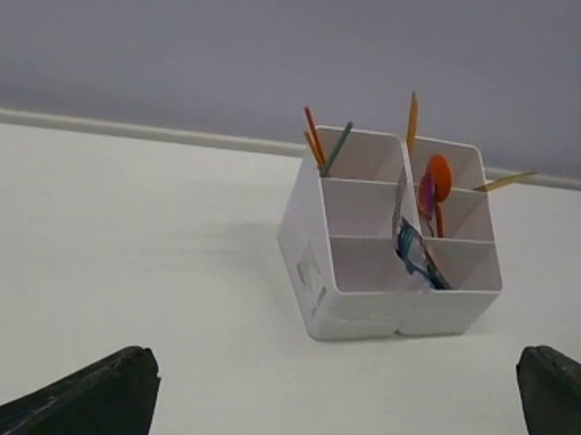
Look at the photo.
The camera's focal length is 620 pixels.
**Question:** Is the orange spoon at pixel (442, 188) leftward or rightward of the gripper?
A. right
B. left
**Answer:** A.

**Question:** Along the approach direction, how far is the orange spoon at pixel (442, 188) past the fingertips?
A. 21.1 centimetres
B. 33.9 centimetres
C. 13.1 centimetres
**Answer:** B.

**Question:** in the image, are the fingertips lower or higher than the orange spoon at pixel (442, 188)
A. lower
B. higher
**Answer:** A.

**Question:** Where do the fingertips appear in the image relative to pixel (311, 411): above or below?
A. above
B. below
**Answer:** A.

